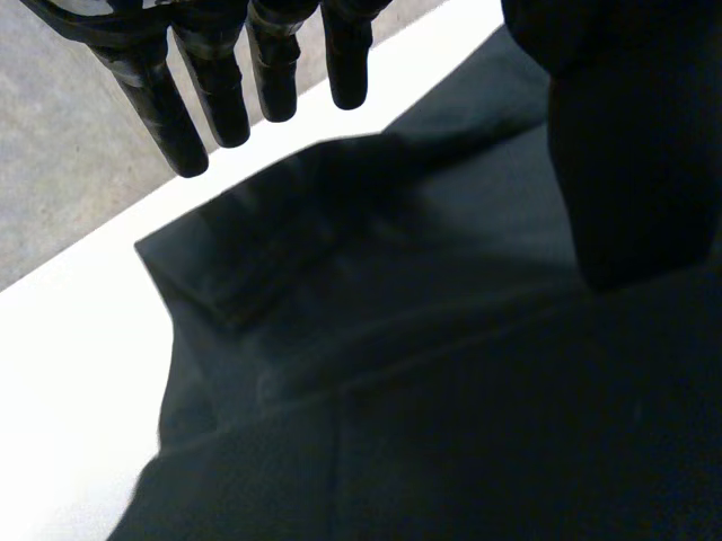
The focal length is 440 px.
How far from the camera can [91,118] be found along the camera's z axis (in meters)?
0.521

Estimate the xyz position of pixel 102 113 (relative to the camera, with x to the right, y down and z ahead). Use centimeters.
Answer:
(-31.1, -19.3, 52.5)

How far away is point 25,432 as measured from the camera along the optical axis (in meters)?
0.311

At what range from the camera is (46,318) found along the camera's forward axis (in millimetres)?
423

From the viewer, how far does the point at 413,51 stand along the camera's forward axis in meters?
0.555

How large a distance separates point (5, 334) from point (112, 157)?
237 millimetres

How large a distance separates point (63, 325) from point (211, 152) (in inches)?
11.65

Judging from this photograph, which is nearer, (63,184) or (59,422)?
(59,422)

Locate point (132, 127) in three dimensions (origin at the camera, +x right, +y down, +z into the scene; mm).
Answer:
(-285, -182, 545)

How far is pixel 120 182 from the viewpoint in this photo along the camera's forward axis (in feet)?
1.836

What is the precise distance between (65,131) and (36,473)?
399mm

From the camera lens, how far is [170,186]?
0.564m

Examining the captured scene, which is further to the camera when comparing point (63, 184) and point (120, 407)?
point (63, 184)

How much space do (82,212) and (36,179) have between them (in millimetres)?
59

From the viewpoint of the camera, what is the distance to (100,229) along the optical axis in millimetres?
552

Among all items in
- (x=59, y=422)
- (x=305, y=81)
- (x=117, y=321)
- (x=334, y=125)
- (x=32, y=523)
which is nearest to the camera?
(x=32, y=523)

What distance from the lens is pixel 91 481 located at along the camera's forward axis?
26.7 centimetres

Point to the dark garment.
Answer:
(429, 384)
